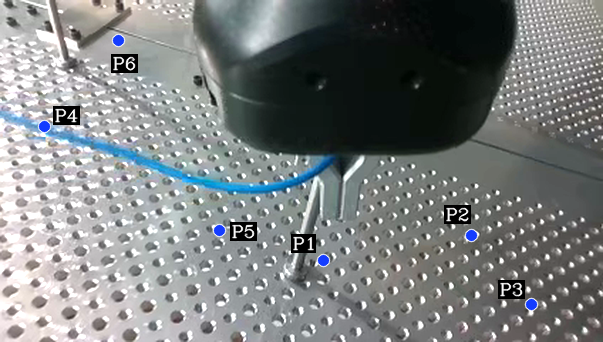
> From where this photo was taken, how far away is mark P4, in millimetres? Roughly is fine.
About 366 millimeters.
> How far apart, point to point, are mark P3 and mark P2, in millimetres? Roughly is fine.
About 67 millimeters.
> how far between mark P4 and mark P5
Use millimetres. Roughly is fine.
About 182 millimeters, straight-line.
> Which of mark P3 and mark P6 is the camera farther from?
That's mark P6.
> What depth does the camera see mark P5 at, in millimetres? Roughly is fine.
The camera is 323 millimeters from mark P5.
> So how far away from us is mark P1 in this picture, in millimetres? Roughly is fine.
I'd say 320 millimeters.
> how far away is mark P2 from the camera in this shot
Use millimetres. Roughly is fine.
Close to 362 millimeters.
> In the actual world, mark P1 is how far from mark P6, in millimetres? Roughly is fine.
Estimated: 338 millimeters.
